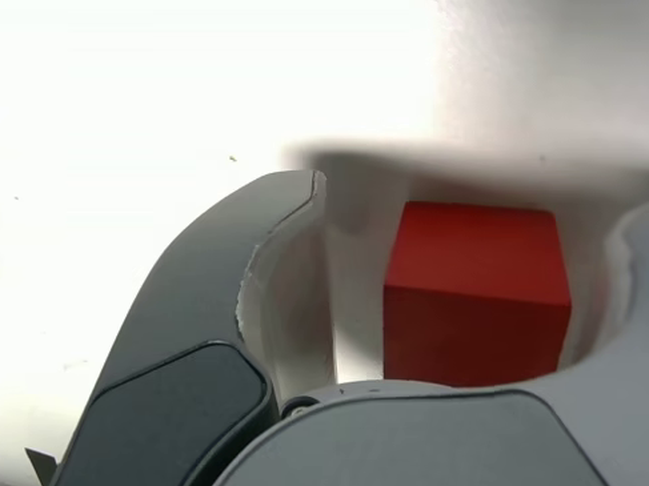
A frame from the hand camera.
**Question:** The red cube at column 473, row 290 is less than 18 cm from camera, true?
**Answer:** yes

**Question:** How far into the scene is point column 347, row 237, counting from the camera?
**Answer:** around 16.3 cm

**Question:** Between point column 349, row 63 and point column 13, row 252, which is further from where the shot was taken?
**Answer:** point column 13, row 252

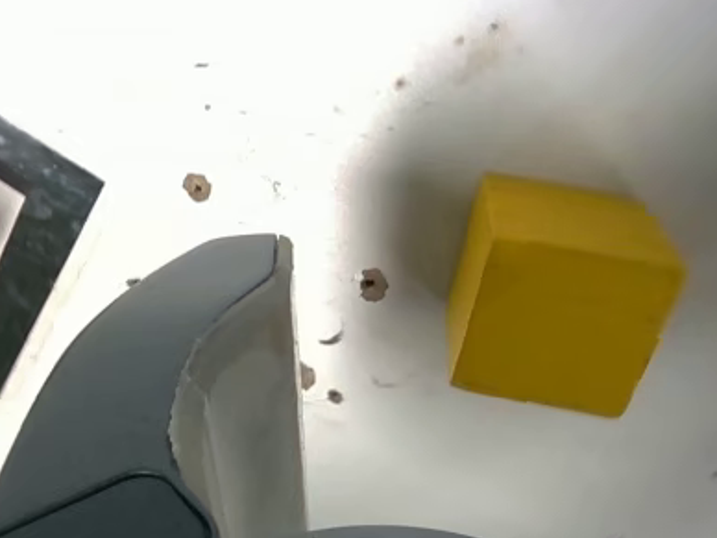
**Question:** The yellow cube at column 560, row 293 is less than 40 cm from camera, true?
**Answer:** yes

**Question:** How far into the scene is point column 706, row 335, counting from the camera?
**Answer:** around 20.3 cm

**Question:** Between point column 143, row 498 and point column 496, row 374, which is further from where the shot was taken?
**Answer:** point column 496, row 374

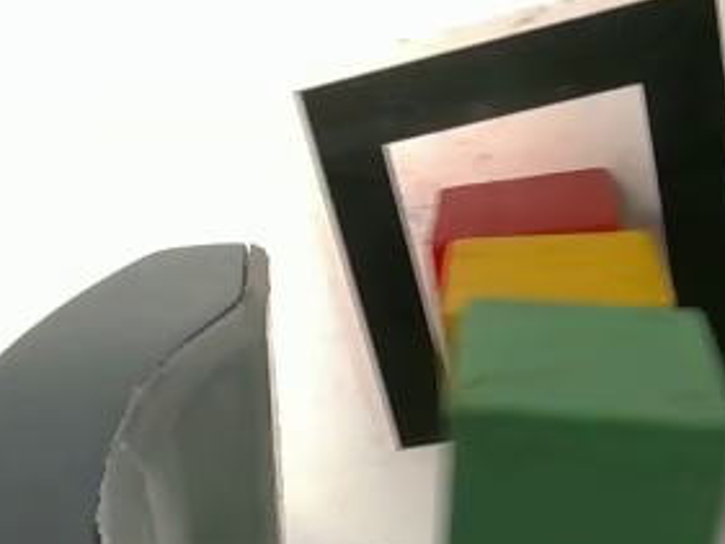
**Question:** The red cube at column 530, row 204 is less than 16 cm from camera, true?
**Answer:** no

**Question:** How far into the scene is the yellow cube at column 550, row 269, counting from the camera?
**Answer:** around 19.4 cm

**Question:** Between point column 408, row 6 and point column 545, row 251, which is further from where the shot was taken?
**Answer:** point column 408, row 6

